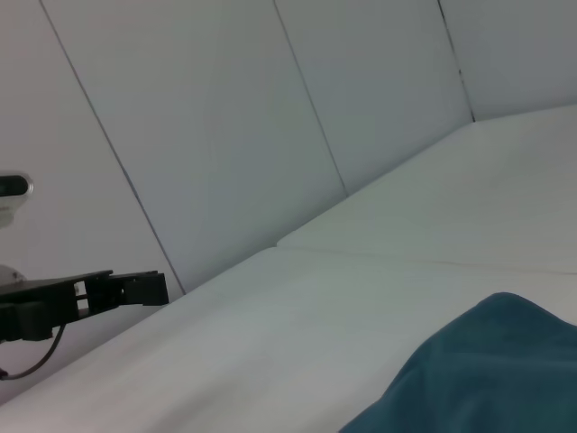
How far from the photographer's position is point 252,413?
1.646ft

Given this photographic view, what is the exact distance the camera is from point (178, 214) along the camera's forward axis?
37.42 inches

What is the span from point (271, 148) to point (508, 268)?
0.565 metres

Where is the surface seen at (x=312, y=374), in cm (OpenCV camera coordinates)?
(1.8, 14.8, 52.3)

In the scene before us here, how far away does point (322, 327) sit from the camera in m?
0.609

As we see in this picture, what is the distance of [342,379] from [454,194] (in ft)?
1.470

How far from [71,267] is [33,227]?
84 millimetres

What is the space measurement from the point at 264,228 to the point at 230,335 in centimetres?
36.8

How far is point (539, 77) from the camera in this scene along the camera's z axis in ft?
3.582

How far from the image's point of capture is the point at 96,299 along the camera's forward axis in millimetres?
454

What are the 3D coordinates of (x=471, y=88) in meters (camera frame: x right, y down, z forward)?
(0.398, -0.293, 1.235)

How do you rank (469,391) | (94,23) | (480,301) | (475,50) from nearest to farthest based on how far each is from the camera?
(469,391)
(480,301)
(94,23)
(475,50)

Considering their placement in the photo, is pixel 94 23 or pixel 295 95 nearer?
pixel 94 23

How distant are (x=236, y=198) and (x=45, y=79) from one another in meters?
0.362

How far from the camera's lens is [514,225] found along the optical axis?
65.8 centimetres

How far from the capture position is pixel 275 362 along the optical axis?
575 millimetres

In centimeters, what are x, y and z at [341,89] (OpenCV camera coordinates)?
(9.6, -26.1, 110.3)

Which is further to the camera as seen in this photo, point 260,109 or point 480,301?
point 260,109

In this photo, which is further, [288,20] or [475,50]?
[475,50]

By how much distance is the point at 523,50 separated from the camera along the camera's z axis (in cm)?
109.3

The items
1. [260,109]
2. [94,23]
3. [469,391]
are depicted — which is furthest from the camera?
[260,109]

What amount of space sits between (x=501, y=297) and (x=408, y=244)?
0.224 m

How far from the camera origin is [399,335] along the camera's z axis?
529 mm
